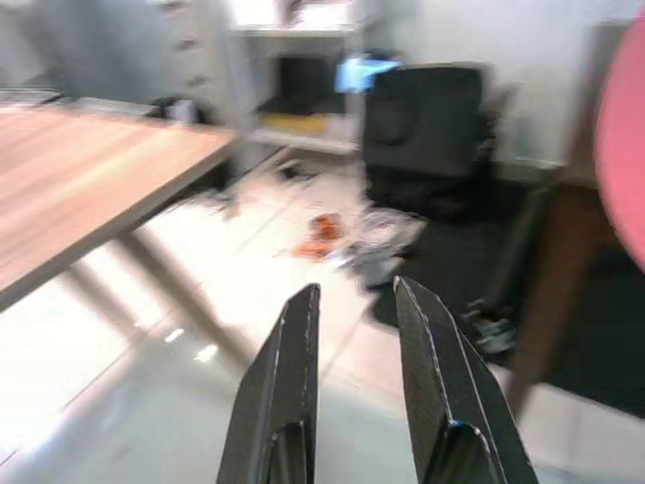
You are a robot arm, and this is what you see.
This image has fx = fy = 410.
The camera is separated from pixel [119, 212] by 17.4in.
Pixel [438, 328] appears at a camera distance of 3.2in.
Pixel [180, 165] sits 20.1in from the camera.
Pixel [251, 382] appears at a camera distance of 3.1in.
